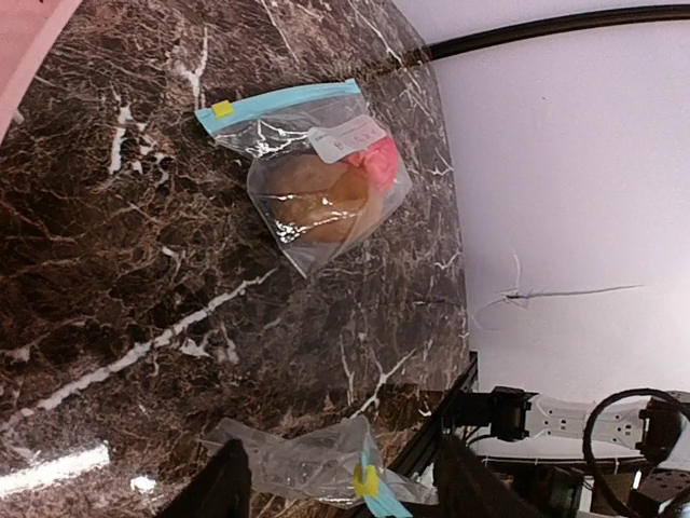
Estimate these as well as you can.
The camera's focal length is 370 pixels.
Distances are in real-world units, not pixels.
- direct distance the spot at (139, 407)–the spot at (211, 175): 139 millimetres
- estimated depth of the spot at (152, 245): 177 millimetres
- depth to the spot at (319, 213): 227 millimetres
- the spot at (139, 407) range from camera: 159 millimetres
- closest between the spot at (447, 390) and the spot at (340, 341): The spot at (340, 341)
